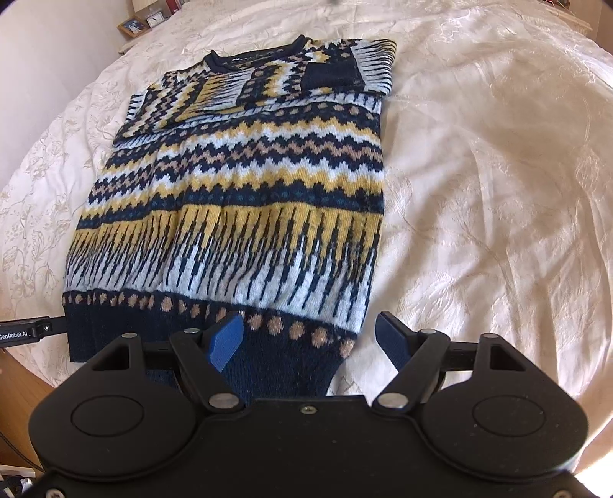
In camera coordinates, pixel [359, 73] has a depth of 12 in.
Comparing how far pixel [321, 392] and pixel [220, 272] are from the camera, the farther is pixel [220, 272].
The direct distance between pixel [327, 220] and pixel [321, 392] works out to 5 in.
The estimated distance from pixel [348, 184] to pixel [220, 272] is 5 in.
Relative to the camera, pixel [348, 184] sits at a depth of 9 in.
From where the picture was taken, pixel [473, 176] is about 8 in away.
